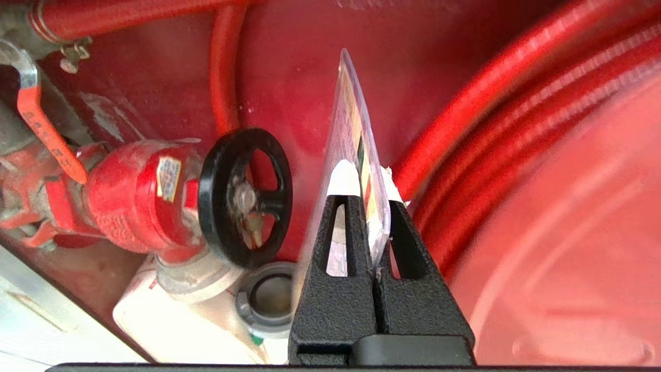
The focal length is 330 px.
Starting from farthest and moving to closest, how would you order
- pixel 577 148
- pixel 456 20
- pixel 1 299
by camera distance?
pixel 1 299 > pixel 456 20 > pixel 577 148

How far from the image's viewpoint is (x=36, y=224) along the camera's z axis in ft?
1.086

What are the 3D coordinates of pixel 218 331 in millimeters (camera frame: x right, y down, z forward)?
(-135, 169, 388)

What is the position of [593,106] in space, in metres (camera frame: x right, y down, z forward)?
(0.114, -0.036, 0.146)

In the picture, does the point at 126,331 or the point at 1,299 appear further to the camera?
the point at 126,331

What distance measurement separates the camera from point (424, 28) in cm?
22.9

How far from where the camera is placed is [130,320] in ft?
1.356

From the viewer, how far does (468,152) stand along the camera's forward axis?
188 millimetres

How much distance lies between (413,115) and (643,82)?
15.3 cm

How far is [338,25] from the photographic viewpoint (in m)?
0.244

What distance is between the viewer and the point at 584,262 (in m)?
0.164

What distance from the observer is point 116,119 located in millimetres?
383

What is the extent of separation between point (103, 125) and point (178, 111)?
124mm

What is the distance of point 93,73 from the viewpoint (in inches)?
13.57

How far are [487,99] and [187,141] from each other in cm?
31.7

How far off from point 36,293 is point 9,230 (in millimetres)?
75

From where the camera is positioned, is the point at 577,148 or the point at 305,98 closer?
the point at 577,148

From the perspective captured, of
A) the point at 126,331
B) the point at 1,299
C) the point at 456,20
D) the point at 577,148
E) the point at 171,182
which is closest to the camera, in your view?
the point at 577,148

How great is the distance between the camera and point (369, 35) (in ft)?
0.799

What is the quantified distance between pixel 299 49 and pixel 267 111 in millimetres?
70

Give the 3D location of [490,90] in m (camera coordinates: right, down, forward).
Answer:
(0.078, -0.048, 0.166)

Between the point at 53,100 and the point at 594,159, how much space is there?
496mm

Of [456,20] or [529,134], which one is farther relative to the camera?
[456,20]
